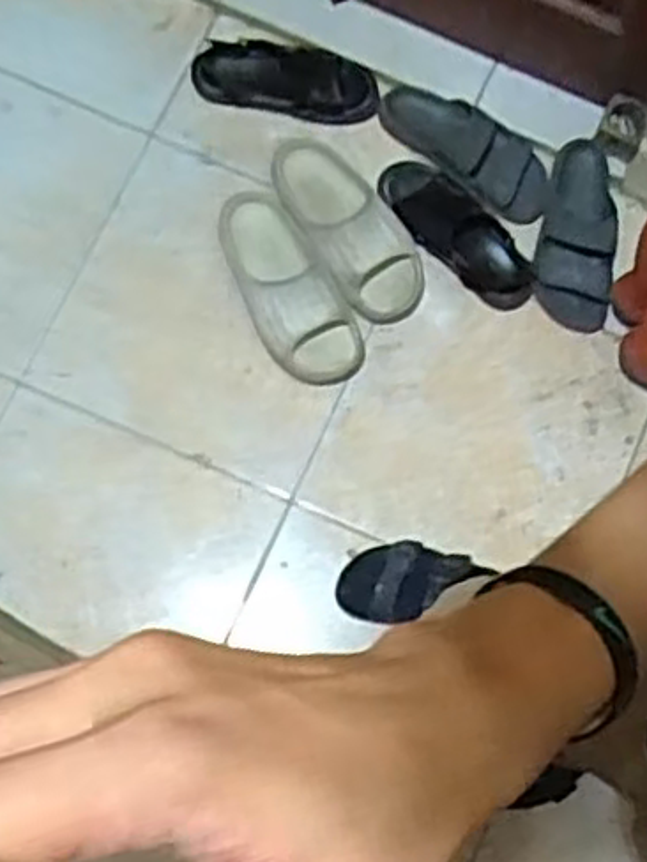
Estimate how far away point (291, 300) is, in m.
1.526
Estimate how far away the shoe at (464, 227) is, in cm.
162.2
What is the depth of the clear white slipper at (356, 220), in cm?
159.7
